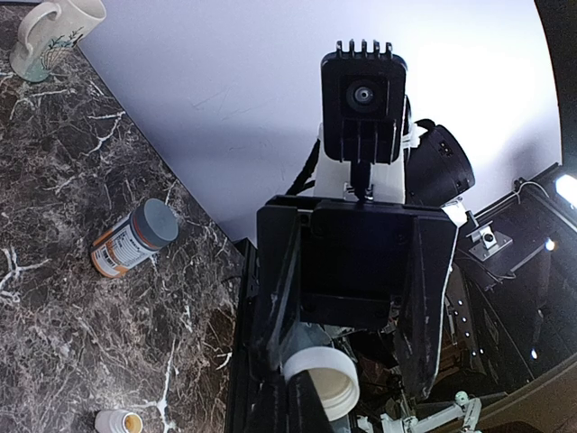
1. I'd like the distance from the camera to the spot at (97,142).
~41.6 cm
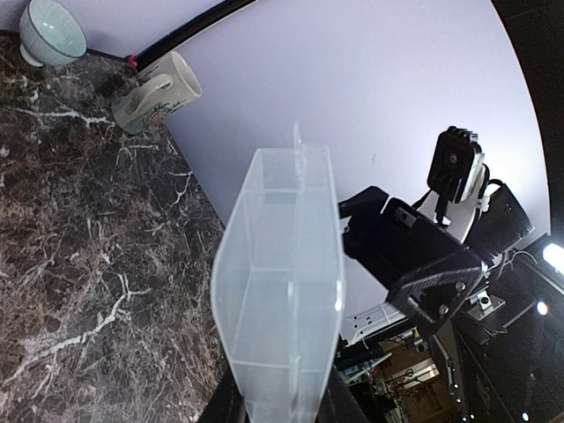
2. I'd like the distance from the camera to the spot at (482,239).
~24.5 cm
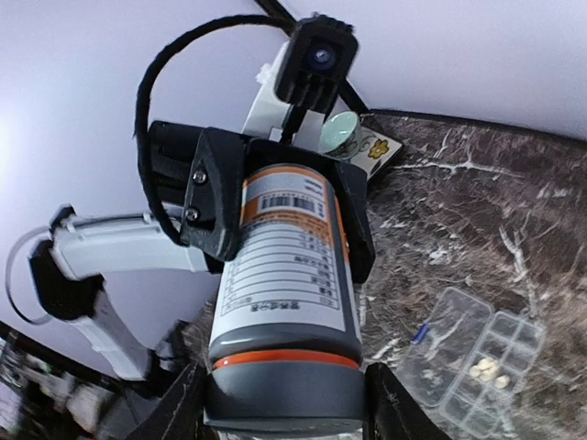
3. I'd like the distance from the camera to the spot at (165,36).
~54.2 cm
